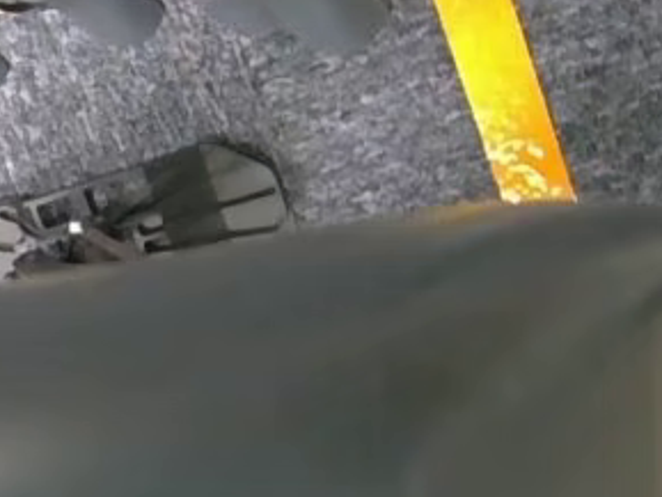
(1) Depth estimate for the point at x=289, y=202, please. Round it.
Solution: That's 72 centimetres.
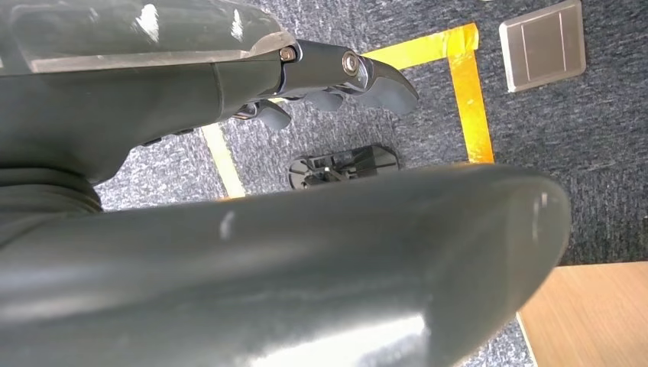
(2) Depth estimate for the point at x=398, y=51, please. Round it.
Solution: That's 61 centimetres.
